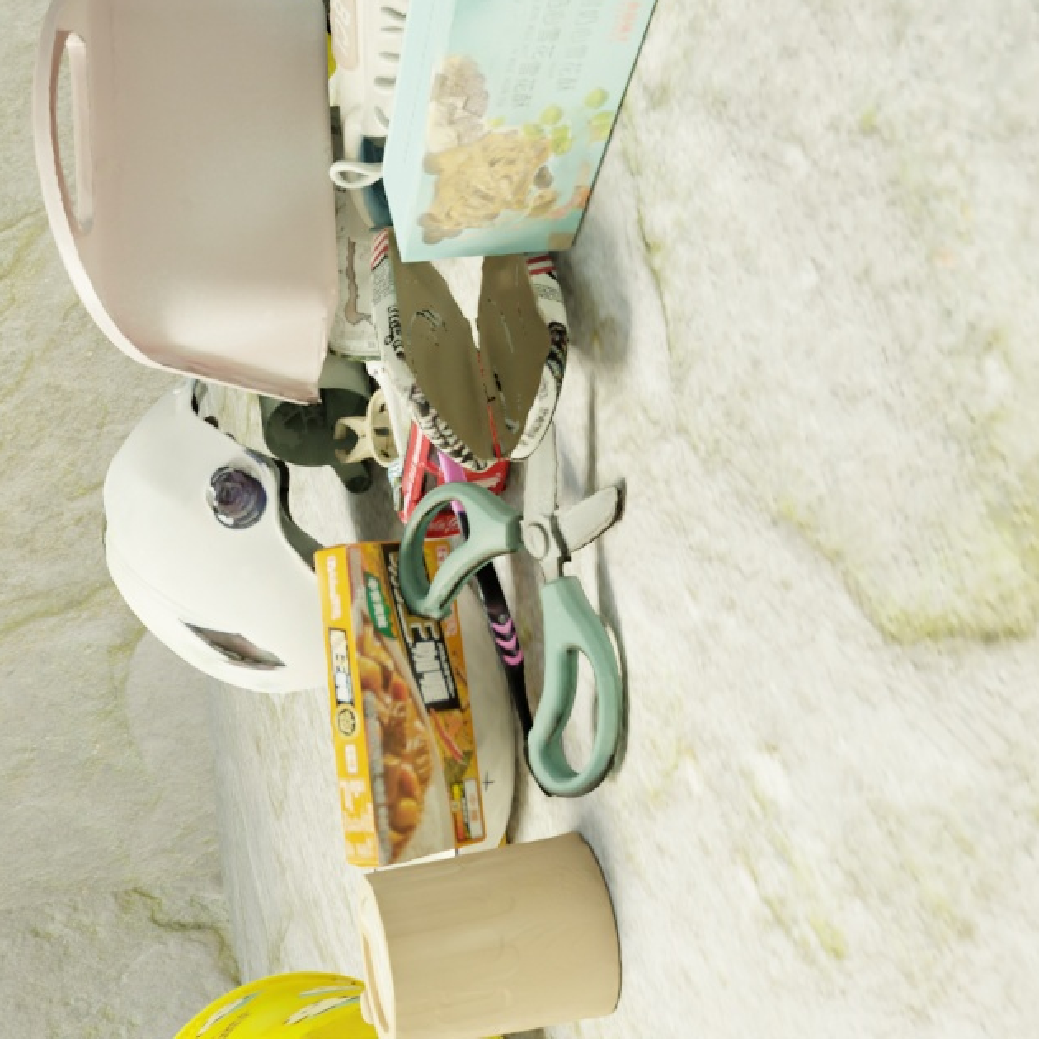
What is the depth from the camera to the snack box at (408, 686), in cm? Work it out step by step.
Opposite edges: (381, 543), (417, 858)
True size parallel to the image plane ~ 15.6 cm
Apparent size = sqrt((417 - 381)**2 + (858 - 543)**2) = 317 px
Focal length ~ 1510 px
Distance = focal length * true size / apparent size = 1510 * 15.6 / 317 = 74.3 cm
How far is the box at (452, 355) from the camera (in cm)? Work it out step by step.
Opposite edges: (485, 259), (483, 469)
True size parallel to the image plane ~ 9.0 cm
Apparent size = sqrt((485 - 483)**2 + (469 - 259)**2) = 210 px
Distance = focal length * true size / apparent size = 1510 * 9.0 / 210 = 64.7 cm
